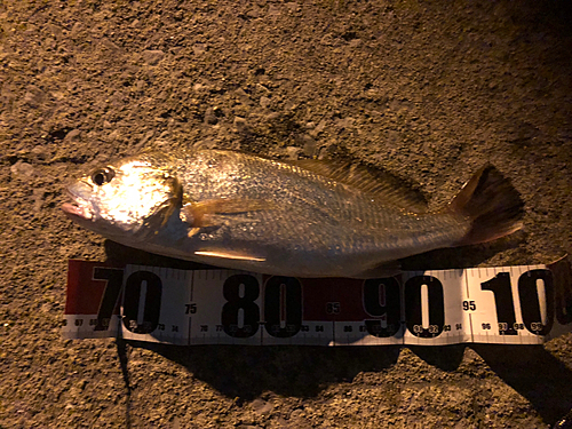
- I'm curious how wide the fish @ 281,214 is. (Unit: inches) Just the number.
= 3.1
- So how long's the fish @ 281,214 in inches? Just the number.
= 12.7
